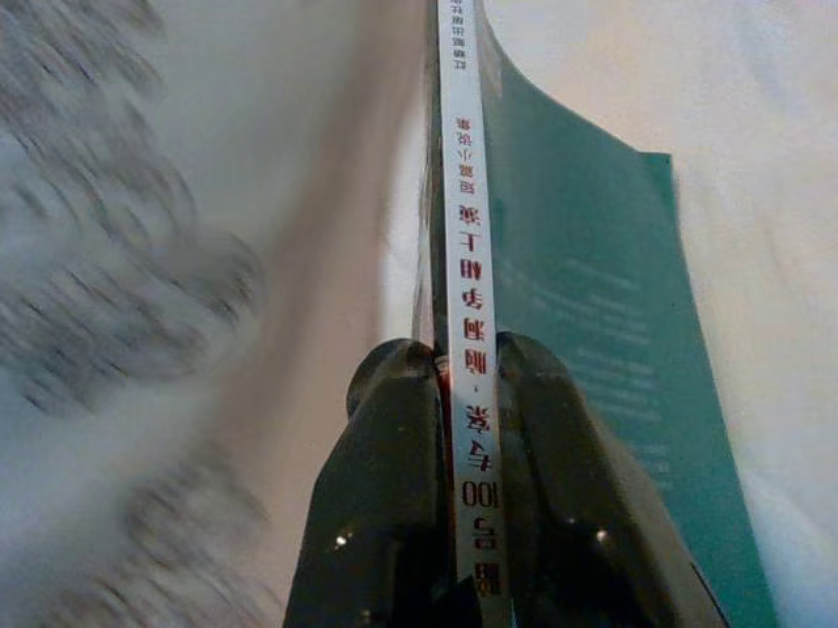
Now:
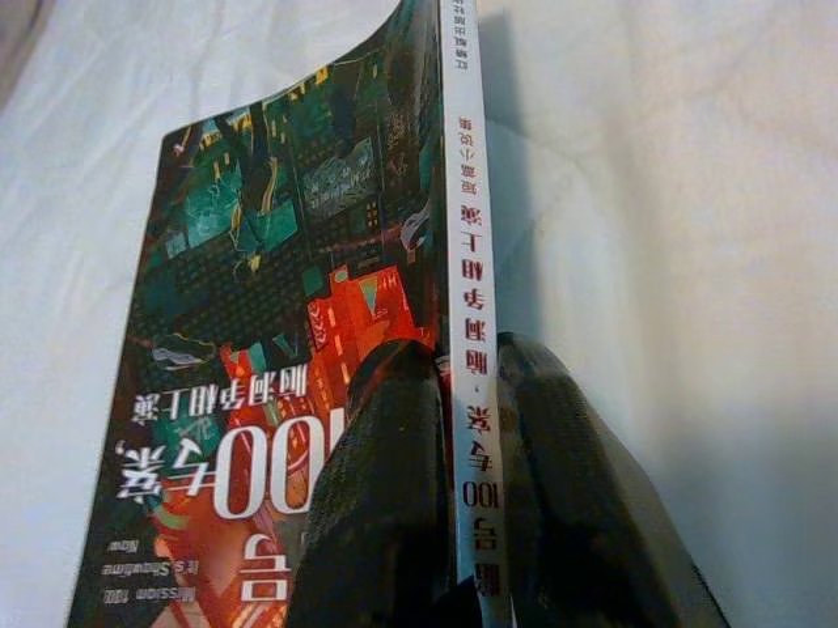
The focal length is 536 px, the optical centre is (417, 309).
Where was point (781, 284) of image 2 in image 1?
out of view
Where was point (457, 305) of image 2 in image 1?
moved
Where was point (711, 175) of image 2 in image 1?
out of view
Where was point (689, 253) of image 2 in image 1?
out of view
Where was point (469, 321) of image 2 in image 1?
moved
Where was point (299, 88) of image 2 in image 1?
out of view
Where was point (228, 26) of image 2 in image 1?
out of view
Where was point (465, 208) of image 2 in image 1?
moved
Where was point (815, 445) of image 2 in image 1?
out of view
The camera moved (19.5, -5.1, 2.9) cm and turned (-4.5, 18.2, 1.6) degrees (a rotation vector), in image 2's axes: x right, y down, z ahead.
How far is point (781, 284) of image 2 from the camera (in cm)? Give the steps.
Same point in image 1: out of view, so can't triangulate
Depth by eye ≈ 10.5 cm
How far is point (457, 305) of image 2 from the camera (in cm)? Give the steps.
Same point in image 1: it moved, so can't triangulate
Depth by eye ≈ 9.8 cm
